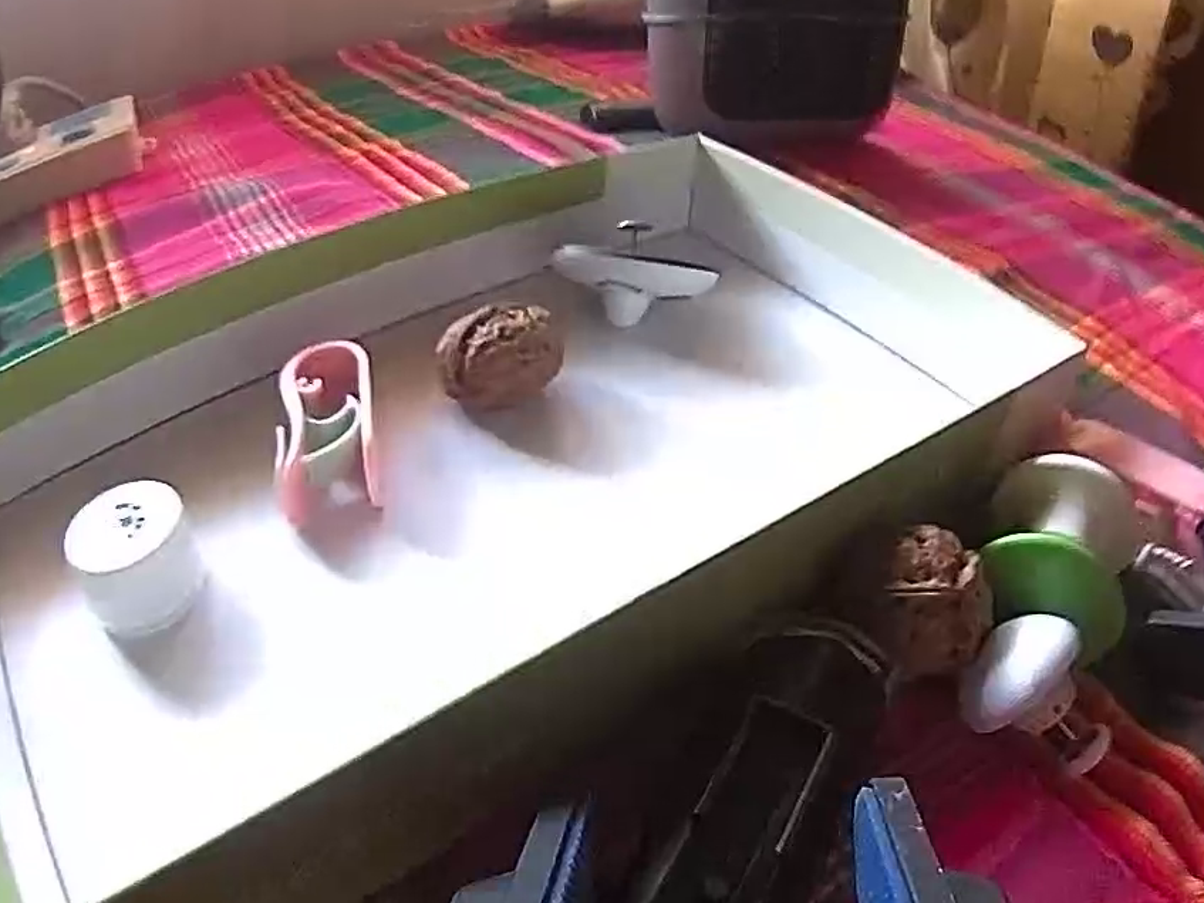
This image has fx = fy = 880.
(1) If I put my fingers on the right side of the white cap at column 137, row 558, from the camera's view, are they between the white cap at column 137, row 558 and the pink clip?
a: yes
b: no
Solution: a
(2) If a pointer landed on the white cap at column 137, row 558 when it was meant for the walnut, which direction would correct it, right or left?
a: right
b: left
Solution: a
(3) If only the right half of the picture were kept, would the pink clip be cropped out?
a: no
b: yes
Solution: b
